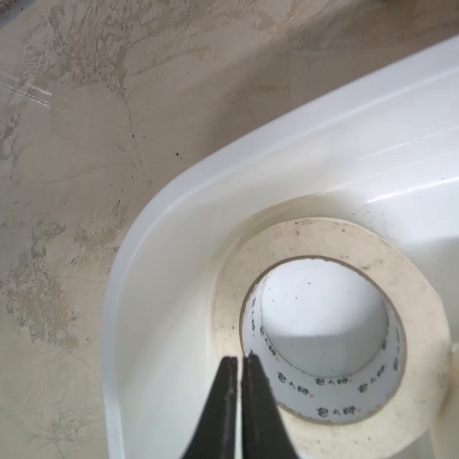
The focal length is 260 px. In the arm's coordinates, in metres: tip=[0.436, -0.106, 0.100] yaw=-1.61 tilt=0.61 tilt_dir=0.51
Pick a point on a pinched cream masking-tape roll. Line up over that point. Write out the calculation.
Pinched cream masking-tape roll: at (362, 415)
Going straight down, the gripper lands at: (243, 368)
Gap right in the picture: about 0.043 m
Gap up in the picture: about -0.036 m
Picture right, in the arm's axes = (cos(yaw), sin(yaw)) = (cos(-1.61), sin(-1.61)) = (-0.039, -0.999)
Picture up, in the arm's axes = (-sin(yaw), cos(yaw)) = (0.999, -0.039)
Move = gap right * picture right + gap up * picture up = 0.043 * (-0.039, -0.999) + (-0.036) * (0.999, -0.039) = (-0.038, -0.042) m
New position = tip + move = (0.436, -0.106) + (-0.038, -0.042) = (0.398, -0.148) m
Length of the move = sqrt((-0.038)^2 + (-0.042)^2) = 0.057 m
Lined up already (within 0.02 m)? 0.057 >= 0.02, so no
